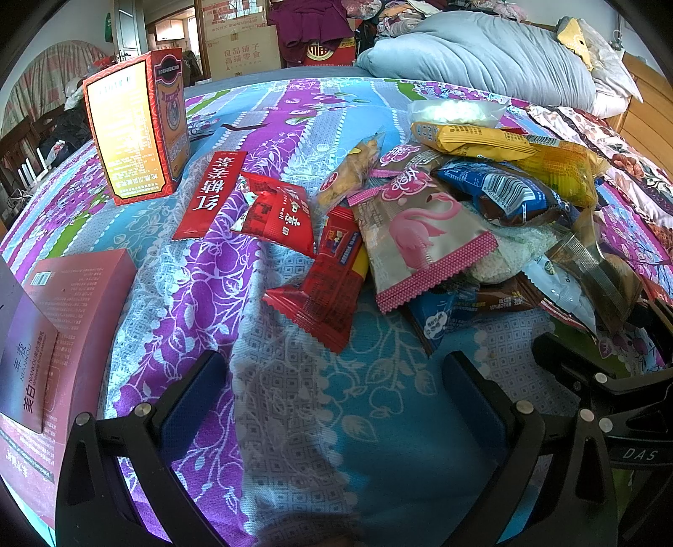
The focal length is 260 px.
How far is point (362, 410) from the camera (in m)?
0.093
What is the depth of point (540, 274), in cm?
11.4
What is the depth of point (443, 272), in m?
0.092
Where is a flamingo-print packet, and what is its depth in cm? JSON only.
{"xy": [421, 236], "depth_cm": 10.3}
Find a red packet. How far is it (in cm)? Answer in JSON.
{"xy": [324, 290], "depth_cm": 10.6}
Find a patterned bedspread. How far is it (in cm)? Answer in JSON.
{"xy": [295, 442], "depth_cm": 7.8}
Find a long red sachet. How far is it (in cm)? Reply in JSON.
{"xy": [213, 196], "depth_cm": 16.6}
